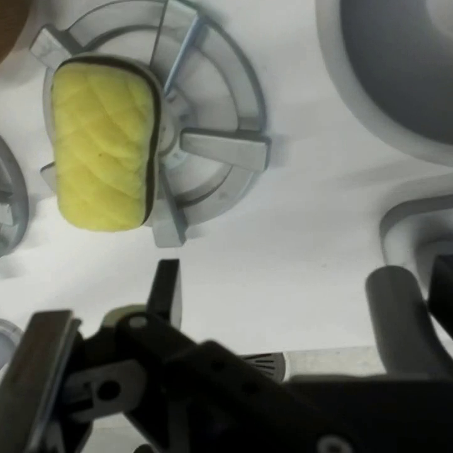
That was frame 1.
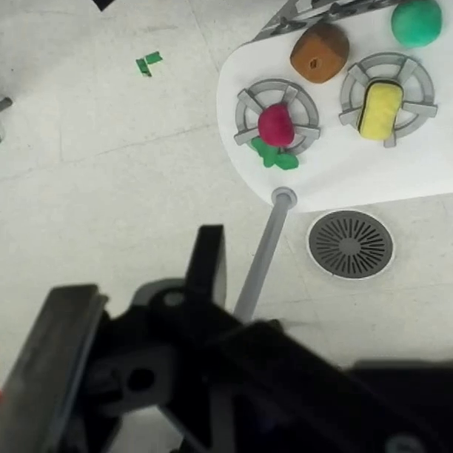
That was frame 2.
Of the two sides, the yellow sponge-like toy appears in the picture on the right.
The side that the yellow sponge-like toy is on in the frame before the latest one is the left.
